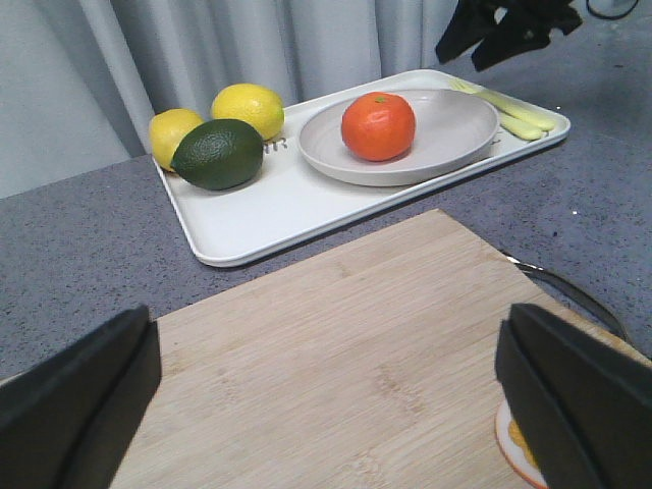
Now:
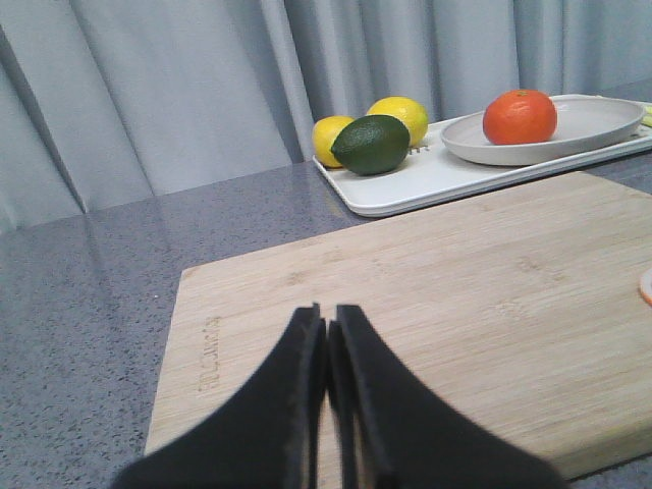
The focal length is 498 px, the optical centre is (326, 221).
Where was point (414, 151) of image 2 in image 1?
[270, 147]
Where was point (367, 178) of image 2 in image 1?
[218, 195]
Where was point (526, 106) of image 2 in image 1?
[384, 117]
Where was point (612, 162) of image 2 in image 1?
[469, 180]
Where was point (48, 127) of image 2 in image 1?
out of view
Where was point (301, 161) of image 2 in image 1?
[140, 154]
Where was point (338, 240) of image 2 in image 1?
[178, 330]
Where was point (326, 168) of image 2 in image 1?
[169, 176]
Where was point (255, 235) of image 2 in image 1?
[79, 299]
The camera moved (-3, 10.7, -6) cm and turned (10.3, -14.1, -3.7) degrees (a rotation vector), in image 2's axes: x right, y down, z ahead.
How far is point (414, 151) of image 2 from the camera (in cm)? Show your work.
Match in image 1: (270, 147)
Lens distortion: small
Without the rotation = (270, 147) rotated by (-10.3, 14.1, 3.7) degrees = (395, 238)
Disparity in y = 238 − 151 = 87 px
Pixels from centre = 238 − 221 = 17 px
Depth = (focal length × move down − pixels from centre × move ahead) ÷ disparity = (498 × 10.7 − 17 × (-6)) ÷ 87 = (5328.6 − (-102)) ÷ 87 = 5430.6 ÷ 87 = 62.4 cm
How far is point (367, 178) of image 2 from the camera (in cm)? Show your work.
Match in image 1: (218, 195)
Lens distortion: small
Without the rotation = (218, 195) rotated by (-10.3, 14.1, 3.7) degrees = (341, 282)
Disparity in y = 282 − 178 = 104 px
Pixels from centre = 282 − 221 = 61 px
Depth = (focal length × move down − pixels from centre × move ahead) ÷ disparity = (498 × 10.7 − 61 × (-6)) ÷ 104 = (5328.6 − (-366)) ÷ 104 = 5694.6 ÷ 104 = 54.8 cm
